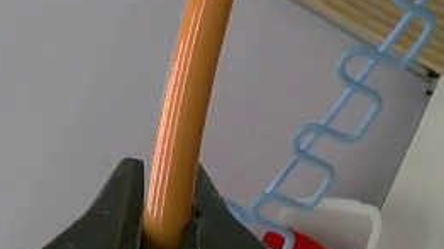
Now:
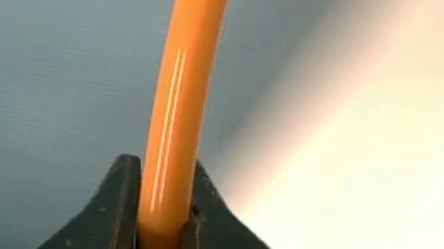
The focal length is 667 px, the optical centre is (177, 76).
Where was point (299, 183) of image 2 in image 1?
out of view
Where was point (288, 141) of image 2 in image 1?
out of view
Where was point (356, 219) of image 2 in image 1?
out of view
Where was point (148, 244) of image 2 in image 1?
on the gripper
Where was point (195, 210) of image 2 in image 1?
on the gripper
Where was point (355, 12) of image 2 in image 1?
out of view
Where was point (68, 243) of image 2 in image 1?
on the gripper
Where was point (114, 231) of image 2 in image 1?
on the gripper
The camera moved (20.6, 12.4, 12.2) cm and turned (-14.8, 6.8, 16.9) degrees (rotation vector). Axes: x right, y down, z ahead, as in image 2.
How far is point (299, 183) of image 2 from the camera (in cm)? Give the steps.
Match in image 1: out of view, so can't triangulate
Depth ~ 50.3 cm
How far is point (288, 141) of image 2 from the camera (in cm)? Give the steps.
Match in image 1: out of view, so can't triangulate
Depth ~ 52.2 cm
